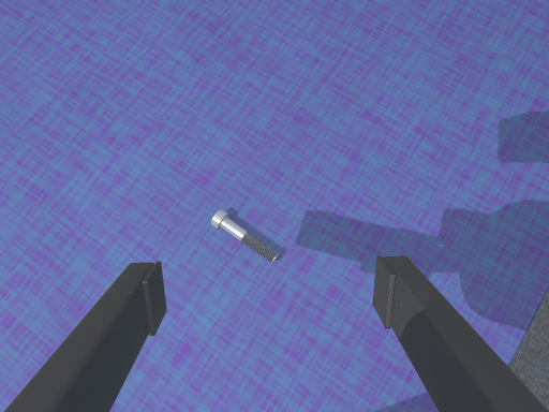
**Question:** am i right that the surface at 349,289 is further from camera than the surface at 357,86
Answer yes or no.
**Answer:** no

**Question:** Range to the bolt at 242,235?
**Answer:** 21.9 centimeters

**Question:** Work out how far the bolt at 242,235 is from the surface at 357,86.
**Answer:** 14.0 centimeters

**Question:** Less than 16 centimeters from the camera: is that where the surface at 295,156 is? Answer yes or no.
**Answer:** no

